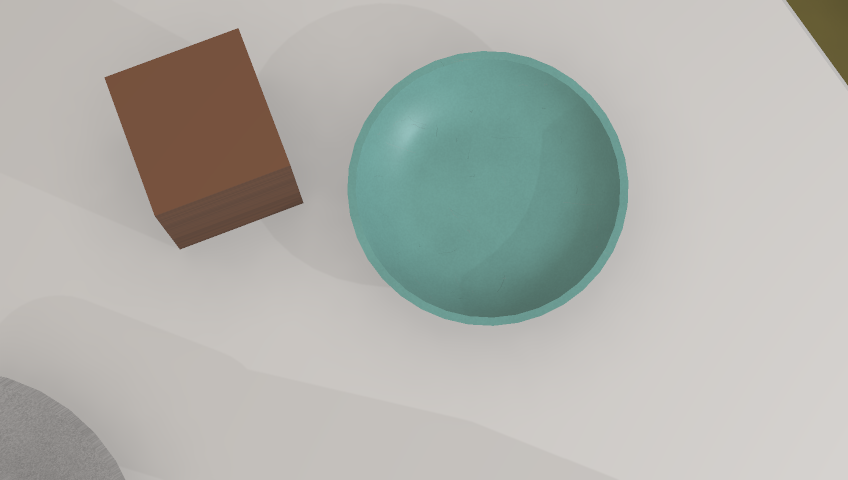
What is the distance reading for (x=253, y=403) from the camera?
68.0cm

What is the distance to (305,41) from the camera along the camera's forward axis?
0.706m

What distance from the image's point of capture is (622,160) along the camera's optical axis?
67.6 centimetres

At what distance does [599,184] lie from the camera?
2.240 feet

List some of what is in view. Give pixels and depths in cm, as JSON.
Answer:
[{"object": "bowl", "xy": [487, 188], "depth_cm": 69.0}]

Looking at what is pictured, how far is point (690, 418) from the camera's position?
26.69 inches

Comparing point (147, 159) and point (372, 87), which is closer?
point (147, 159)

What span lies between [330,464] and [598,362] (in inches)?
4.11

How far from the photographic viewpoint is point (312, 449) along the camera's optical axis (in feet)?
2.221

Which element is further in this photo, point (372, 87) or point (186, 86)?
point (372, 87)

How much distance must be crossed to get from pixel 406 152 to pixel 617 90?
83 mm

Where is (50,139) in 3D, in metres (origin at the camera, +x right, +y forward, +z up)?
(-0.140, 0.699, 0.038)

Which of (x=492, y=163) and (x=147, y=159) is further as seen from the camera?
(x=492, y=163)

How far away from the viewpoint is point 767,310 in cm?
68.5

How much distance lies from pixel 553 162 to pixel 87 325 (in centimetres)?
18.2

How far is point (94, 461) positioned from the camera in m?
0.659

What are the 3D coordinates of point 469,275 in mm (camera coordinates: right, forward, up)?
(17, 684, -13)
